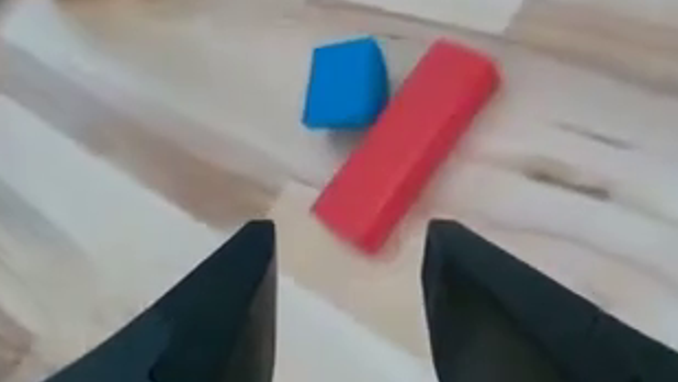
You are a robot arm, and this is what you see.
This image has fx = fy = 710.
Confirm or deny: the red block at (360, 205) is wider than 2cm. Yes.
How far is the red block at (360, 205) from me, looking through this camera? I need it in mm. Depth: 278mm.
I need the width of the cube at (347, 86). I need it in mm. 34mm, roughly.
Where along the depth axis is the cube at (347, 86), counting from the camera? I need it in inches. That's 11.9in.
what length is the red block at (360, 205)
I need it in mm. Probably 91mm.
